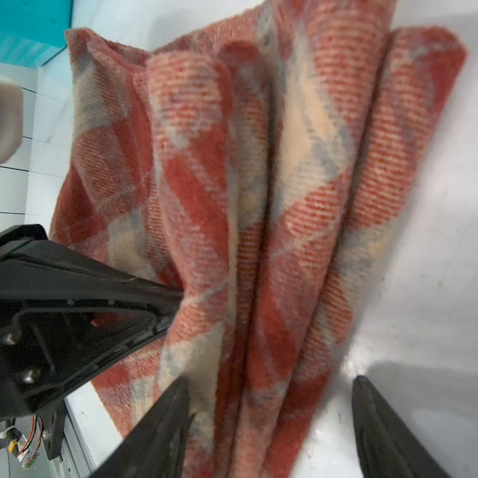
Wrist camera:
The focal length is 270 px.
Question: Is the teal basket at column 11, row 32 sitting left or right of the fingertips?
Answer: left

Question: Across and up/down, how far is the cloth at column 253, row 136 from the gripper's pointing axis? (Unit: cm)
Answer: 0.4 to the left / 7.5 up

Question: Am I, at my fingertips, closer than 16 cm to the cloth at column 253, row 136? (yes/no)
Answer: yes

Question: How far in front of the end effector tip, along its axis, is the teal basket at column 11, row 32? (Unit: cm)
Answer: 30.5

